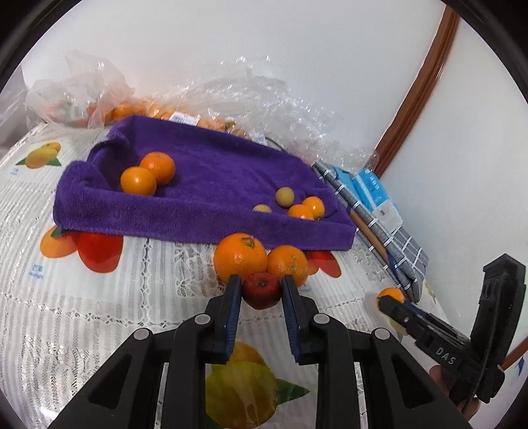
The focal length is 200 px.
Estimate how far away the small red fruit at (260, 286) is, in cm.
11.9
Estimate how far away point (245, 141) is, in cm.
33.7
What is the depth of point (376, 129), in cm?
57.2
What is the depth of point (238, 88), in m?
0.374
